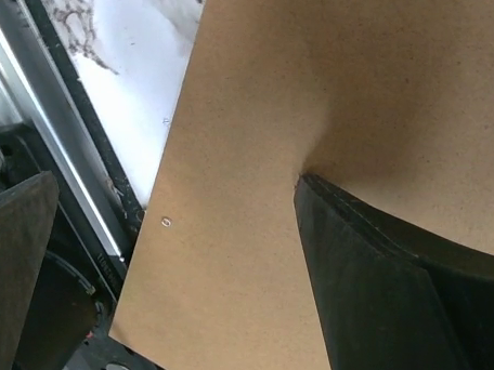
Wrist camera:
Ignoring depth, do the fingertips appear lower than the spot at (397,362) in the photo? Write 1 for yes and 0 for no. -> 0.
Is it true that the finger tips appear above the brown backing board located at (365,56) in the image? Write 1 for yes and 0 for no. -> 0.
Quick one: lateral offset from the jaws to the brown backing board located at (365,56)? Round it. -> For the brown backing board located at (365,56): 6 centimeters right.
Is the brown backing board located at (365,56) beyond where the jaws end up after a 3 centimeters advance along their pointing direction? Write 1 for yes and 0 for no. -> 0
